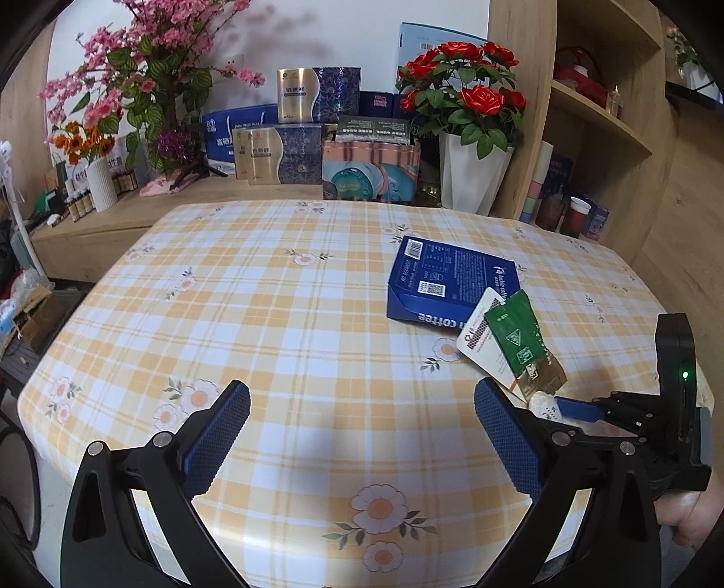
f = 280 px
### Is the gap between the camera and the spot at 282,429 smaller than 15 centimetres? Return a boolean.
false

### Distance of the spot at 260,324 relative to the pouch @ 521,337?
Approximately 253 millimetres.

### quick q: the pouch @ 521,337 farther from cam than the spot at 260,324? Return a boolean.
false

